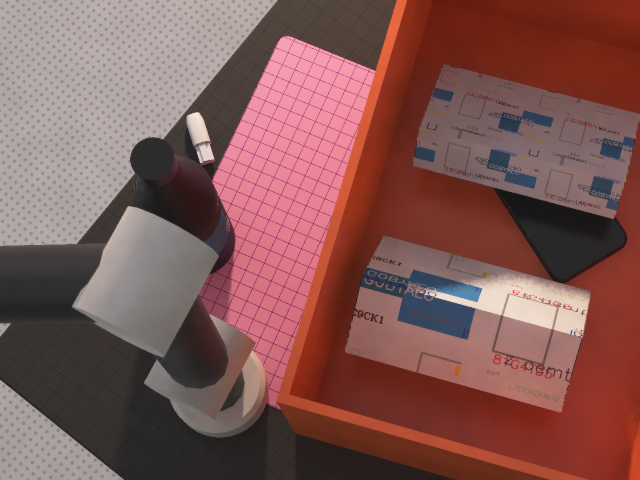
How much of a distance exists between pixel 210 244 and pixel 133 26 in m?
1.161

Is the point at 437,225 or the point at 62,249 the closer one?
the point at 62,249

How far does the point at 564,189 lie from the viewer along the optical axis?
1.290 meters

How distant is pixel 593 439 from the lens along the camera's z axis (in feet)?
4.269

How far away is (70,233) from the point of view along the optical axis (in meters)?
2.320

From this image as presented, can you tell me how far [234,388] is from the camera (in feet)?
4.112

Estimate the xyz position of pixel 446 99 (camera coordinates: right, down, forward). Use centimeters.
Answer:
(9.8, -10.9, 131.6)

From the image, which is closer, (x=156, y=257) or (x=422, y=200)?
(x=156, y=257)

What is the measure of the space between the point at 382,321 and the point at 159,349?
1.190 feet

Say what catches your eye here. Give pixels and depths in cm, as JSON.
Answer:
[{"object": "bottle", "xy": [181, 195], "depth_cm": 118.8}, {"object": "box", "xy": [469, 323], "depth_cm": 122.8}]

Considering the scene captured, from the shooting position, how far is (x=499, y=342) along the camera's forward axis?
4.031 feet

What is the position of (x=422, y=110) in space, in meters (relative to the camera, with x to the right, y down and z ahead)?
(0.083, -0.105, 1.373)

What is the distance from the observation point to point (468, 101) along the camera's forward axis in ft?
4.321

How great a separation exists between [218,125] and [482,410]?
316 millimetres

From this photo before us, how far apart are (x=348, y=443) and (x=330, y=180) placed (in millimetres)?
221

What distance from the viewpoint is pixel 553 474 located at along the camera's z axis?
1.132m

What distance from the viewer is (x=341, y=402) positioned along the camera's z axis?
132.1 cm

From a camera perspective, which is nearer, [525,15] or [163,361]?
[163,361]
